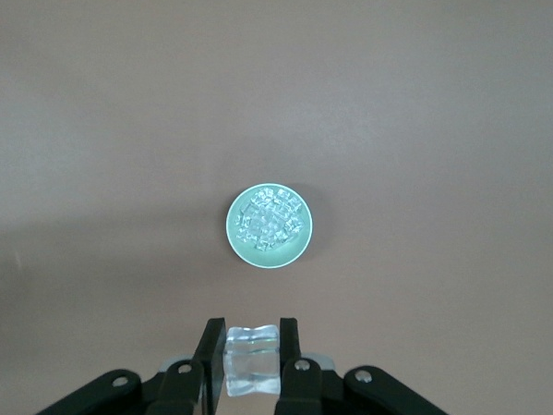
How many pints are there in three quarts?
There are six pints in three quarts.
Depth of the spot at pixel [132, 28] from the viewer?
56.6 cm
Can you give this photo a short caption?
Robot gripper above a small bowl
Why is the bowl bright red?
It isn't red; it's pale green.
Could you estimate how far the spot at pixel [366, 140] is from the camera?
58.8 cm
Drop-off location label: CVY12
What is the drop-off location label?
The drop-off location label is CVY12.
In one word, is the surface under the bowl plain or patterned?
Plain
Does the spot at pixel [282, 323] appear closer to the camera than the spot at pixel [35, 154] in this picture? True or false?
true
